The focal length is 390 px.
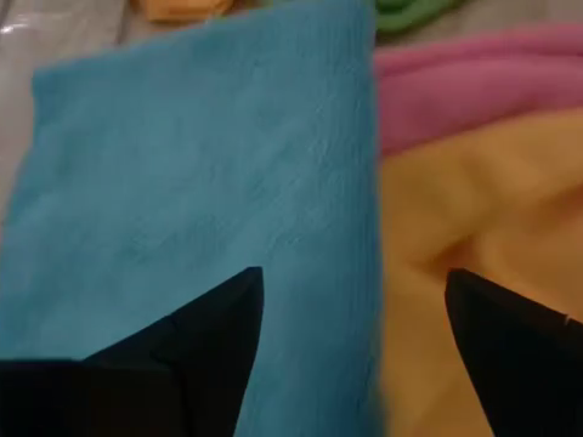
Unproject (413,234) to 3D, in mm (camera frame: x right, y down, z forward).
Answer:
(47, 6, 146)

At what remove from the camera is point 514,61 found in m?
0.152

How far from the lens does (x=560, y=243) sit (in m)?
0.138

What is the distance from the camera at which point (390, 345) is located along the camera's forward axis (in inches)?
5.57

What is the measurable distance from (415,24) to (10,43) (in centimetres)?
36.2

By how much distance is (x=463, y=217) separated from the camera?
0.144 meters

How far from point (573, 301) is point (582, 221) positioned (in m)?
0.030

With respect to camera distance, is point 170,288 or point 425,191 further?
point 170,288

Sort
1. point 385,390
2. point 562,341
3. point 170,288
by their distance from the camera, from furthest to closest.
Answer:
point 170,288 → point 385,390 → point 562,341

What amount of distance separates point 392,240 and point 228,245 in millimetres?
65

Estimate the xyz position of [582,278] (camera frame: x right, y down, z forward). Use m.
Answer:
(0.108, 0.022, 0.135)

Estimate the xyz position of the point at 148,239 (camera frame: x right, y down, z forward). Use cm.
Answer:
(-6.2, 0.9, 17.8)

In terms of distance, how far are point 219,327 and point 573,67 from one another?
0.554ft

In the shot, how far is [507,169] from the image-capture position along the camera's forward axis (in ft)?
0.458

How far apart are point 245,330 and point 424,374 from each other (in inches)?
3.32

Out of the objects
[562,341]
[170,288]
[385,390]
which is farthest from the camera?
[170,288]

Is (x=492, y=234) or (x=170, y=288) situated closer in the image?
(x=492, y=234)

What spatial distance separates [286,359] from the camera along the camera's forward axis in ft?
0.457

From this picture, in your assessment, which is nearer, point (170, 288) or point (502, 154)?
point (502, 154)

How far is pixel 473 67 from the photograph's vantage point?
0.153 meters

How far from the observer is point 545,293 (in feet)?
0.457

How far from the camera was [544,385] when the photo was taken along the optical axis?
0.063 m

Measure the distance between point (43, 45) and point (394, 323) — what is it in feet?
1.259
